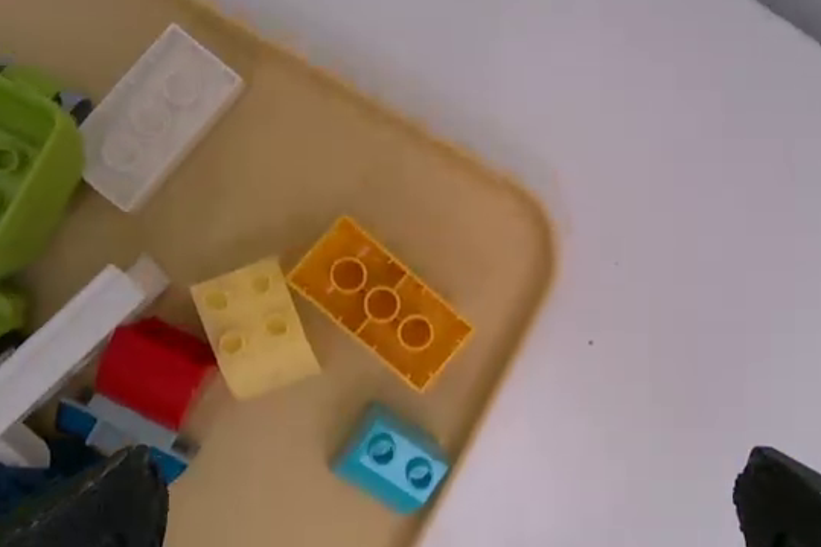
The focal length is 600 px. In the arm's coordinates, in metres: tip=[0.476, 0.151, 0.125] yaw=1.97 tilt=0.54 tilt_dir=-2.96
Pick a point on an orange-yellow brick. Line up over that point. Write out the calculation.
Orange-yellow brick: pixel (381, 305)
Going straight down, the gripper lands at: (400, 384)
Gap right in the image ≈ -0.007 m
Gap up in the image ≈ 0.029 m
Image right, in the arm's axes = (cos(yaw), sin(yaw)) = (cos(1.97), sin(1.97)) = (-0.389, 0.921)
Image up, in the arm's axes = (-sin(yaw), cos(yaw)) = (-0.921, -0.389)
Move = gap right * image right + gap up * image up = -0.007 * (-0.389, 0.921) + 0.029 * (-0.921, -0.389) = (-0.024, -0.018) m
New position = tip + move = (0.476, 0.151) + (-0.024, -0.018) = (0.452, 0.133) m
Distance to move = sqrt((-0.024)^2 + (-0.018)^2) = 0.030 m
Already lined up (within 0.02 m)? 0.030 >= 0.02, so no
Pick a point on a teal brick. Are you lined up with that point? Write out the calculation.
Teal brick: pixel (393, 459)
Going straight down, the gripper lands at: (400, 384)
Gap right in the image ≈ -0.003 m
Gap up in the image ≈ -0.025 m
Image right, in the arm's axes = (cos(yaw), sin(yaw)) = (cos(1.97), sin(1.97)) = (-0.389, 0.921)
Image up, in the arm's axes = (-sin(yaw), cos(yaw)) = (-0.921, -0.389)
Move = gap right * image right + gap up * image up = -0.003 * (-0.389, 0.921) + (-0.025) * (-0.921, -0.389) = (0.024, 0.007) m
New position = tip + move = (0.476, 0.151) + (0.024, 0.007) = (0.500, 0.158) m
Distance to move = sqrt(0.024^2 + 0.007^2) = 0.025 m
Lined up (within 0.02 m)? 0.025 >= 0.02, so no
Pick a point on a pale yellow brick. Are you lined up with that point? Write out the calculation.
Pale yellow brick: pixel (256, 328)
Going straight down, the gripper lands at: (400, 384)
Gap right in the image ≈ -0.052 m
Gap up in the image ≈ 0.021 m
Image right, in the arm's axes = (cos(yaw), sin(yaw)) = (cos(1.97), sin(1.97)) = (-0.389, 0.921)
Image up, in the arm's axes = (-sin(yaw), cos(yaw)) = (-0.921, -0.389)
Move = gap right * image right + gap up * image up = -0.052 * (-0.389, 0.921) + 0.021 * (-0.921, -0.389) = (0.001, -0.056) m
New position = tip + move = (0.476, 0.151) + (0.001, -0.056) = (0.477, 0.095) m
Distance to move = sqrt(0.001^2 + (-0.056)^2) = 0.056 m
Lined up (within 0.02 m)? 0.056 >= 0.02, so no
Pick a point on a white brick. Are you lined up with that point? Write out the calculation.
White brick: pixel (160, 119)
Going straight down, the gripper lands at: (400, 384)
Gap right in the image ≈ -0.089 m
Gap up in the image ≈ 0.097 m
Image right, in the arm's axes = (cos(yaw), sin(yaw)) = (cos(1.97), sin(1.97)) = (-0.389, 0.921)
Image up, in the arm's axes = (-sin(yaw), cos(yaw)) = (-0.921, -0.389)
Move = gap right * image right + gap up * image up = -0.089 * (-0.389, 0.921) + 0.097 * (-0.921, -0.389) = (-0.055, -0.120) m
New position = tip + move = (0.476, 0.151) + (-0.055, -0.120) = (0.421, 0.031) m
Distance to move = sqrt((-0.055)^2 + (-0.120)^2) = 0.132 m
Lined up (within 0.02 m)? 0.132 >= 0.02, so no
